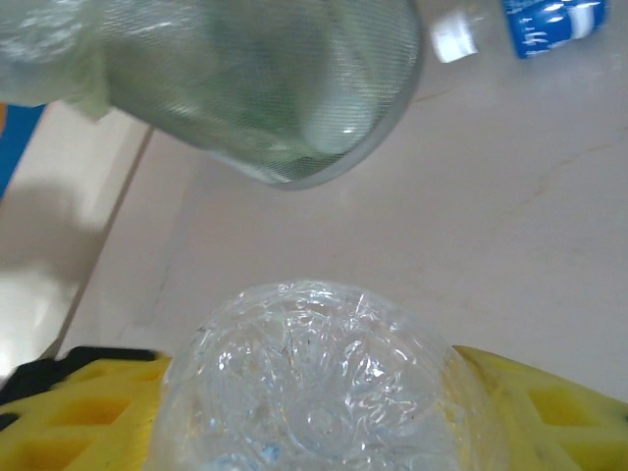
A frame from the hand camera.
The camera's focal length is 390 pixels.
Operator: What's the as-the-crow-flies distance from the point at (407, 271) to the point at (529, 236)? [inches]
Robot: 3.0 inches
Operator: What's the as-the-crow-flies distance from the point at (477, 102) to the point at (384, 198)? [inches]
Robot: 3.6 inches
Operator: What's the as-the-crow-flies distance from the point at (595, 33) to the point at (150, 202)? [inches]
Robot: 19.6 inches
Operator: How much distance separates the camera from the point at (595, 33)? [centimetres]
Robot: 23.1 centimetres
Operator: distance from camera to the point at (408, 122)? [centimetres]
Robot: 29.7 centimetres
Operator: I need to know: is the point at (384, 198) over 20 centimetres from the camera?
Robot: Yes
